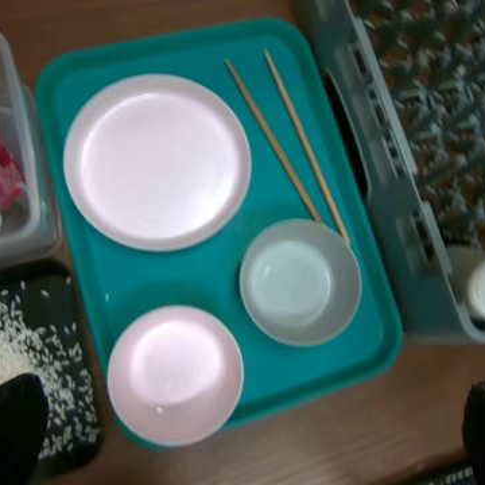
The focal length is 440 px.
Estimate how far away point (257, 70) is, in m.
0.49
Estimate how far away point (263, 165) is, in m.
0.48
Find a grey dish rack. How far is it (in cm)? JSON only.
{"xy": [458, 74], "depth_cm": 51.4}
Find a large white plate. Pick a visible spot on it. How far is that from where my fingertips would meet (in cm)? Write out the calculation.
Where the fingertips would meet: pixel (252, 399), depth ≈ 9.5 cm
Large white plate: pixel (155, 147), depth ≈ 45.8 cm
Forward = object depth − fingertip depth = 45.8 − 9.5 = 36.3 cm
Right of the fingertips ≈ -10.5 cm
Down from the fingertips ≈ -13.5 cm
Total distance = √(forward² + right² + down²) = √(36.3² + (-10.5)² + (-13.5)²) = 40.1 cm
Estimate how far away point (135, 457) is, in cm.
41.4
